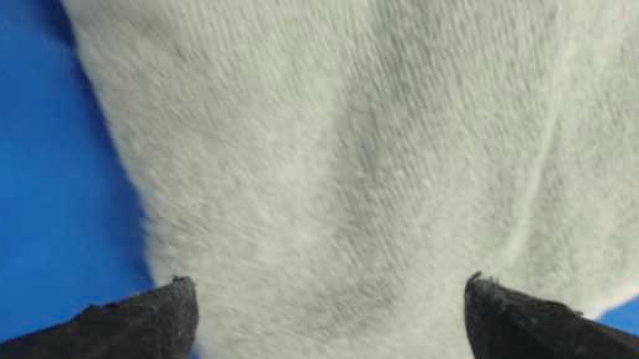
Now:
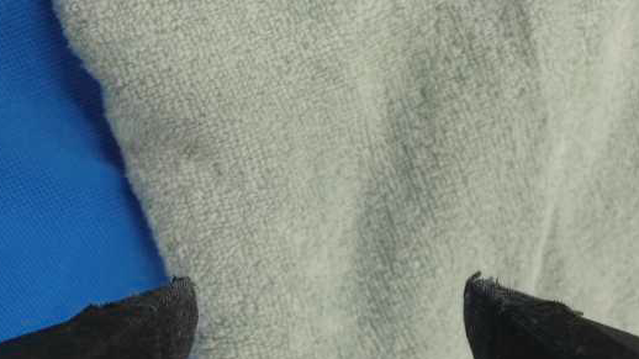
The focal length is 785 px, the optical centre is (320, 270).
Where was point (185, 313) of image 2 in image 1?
on the gripper
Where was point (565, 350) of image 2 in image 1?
on the gripper
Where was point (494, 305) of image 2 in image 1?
on the gripper
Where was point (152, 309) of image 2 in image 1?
on the gripper
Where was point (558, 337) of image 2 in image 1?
on the gripper
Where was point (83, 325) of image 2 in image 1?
on the gripper
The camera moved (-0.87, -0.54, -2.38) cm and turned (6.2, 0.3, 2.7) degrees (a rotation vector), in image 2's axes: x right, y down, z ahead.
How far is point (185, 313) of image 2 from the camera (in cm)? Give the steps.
Same point in image 1: it moves with the camera, so can't triangulate
Depth ≈ 15.7 cm
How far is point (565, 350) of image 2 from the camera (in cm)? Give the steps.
Same point in image 1: it moves with the camera, so can't triangulate
Depth ≈ 11.3 cm
